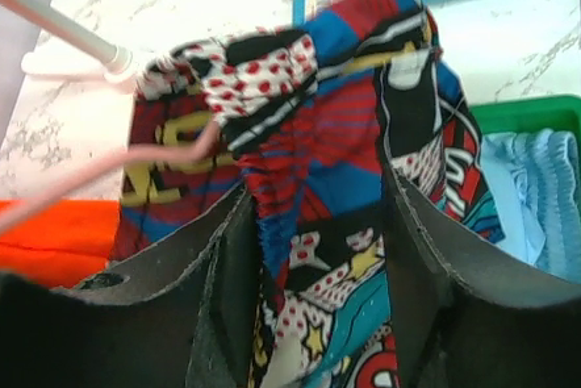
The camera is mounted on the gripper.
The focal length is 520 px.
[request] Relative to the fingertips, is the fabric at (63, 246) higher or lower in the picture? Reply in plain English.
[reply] In the picture, the fabric at (63, 246) appears lower than the fingertips.
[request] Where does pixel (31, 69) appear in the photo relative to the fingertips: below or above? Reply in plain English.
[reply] Pixel (31, 69) appears above the fingertips in the photo.
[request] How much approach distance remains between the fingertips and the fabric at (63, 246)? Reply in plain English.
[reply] Around 0.068 m to go.
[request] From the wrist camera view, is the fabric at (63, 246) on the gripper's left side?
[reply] Yes
